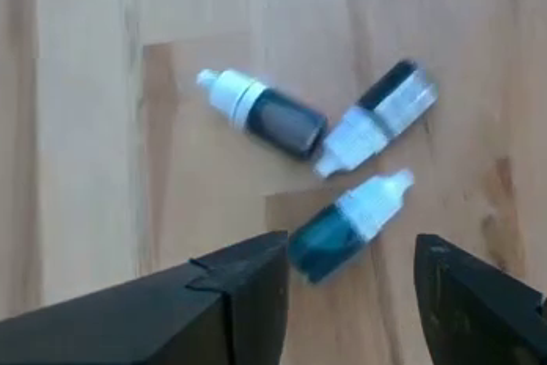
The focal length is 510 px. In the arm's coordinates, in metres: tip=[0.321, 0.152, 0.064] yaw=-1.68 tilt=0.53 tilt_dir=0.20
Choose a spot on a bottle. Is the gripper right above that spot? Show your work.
Bottle: pixel (400, 96)
Going straight down, the gripper lands at: (376, 247)
Error right in the picture: about 0.009 m
Error up in the picture: about 0.049 m
Picture right, in the arm's axes = (cos(yaw), sin(yaw)) = (cos(-1.68), sin(-1.68)) = (-0.109, -0.994)
Picture up, in the arm's axes = (-sin(yaw), cos(yaw)) = (0.994, -0.109)
Move = error right * picture right + error up * picture up = 0.009 * (-0.109, -0.994) + 0.049 * (0.994, -0.109) = (0.048, -0.014) m
Goal = tip + move = (0.321, 0.152) + (0.048, -0.014) = (0.369, 0.138) m
Length of the move = sqrt(0.048^2 + (-0.014)^2) = 0.050 m
Lined up (within 0.02 m)? 0.050 >= 0.02, so no
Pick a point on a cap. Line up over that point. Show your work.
Cap: pixel (371, 203)
Going straight down, the gripper lands at: (376, 247)
Error right in the picture: about -0.001 m
Error up in the picture: about 0.015 m
Picture right, in the arm's axes = (cos(yaw), sin(yaw)) = (cos(-1.68), sin(-1.68)) = (-0.109, -0.994)
Picture up, in the arm's axes = (-sin(yaw), cos(yaw)) = (0.994, -0.109)
Move = error right * picture right + error up * picture up = -0.001 * (-0.109, -0.994) + 0.015 * (0.994, -0.109) = (0.015, -0.001) m
Goal = tip + move = (0.321, 0.152) + (0.015, -0.001) = (0.336, 0.151) m
Length of the move = sqrt(0.015^2 + (-0.001)^2) = 0.015 m
Lined up before the move (within 0.02 m)? 0.015 < 0.02, so yes
